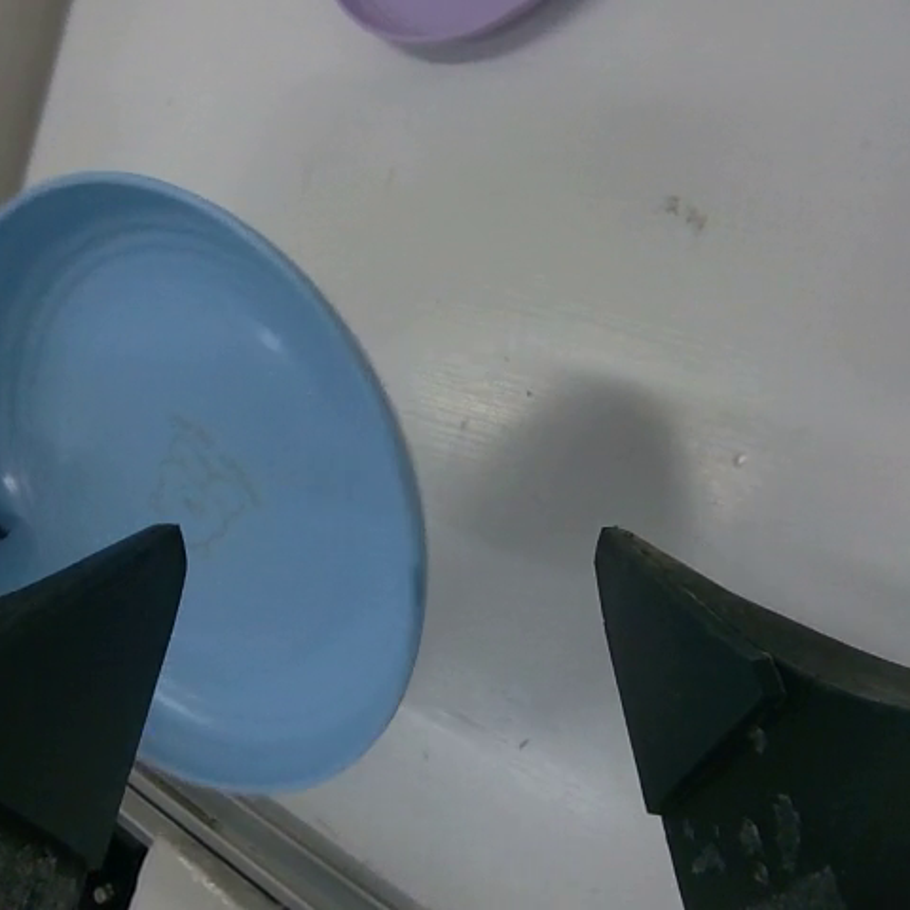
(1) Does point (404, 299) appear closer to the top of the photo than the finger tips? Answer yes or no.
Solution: Yes.
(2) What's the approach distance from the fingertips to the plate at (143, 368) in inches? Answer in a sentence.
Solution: The fingertips would draw even with the plate at (143, 368) after a forward move of 3.5 inches.
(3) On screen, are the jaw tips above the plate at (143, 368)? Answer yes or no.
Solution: No.
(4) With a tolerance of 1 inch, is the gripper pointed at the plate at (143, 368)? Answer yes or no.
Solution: No.
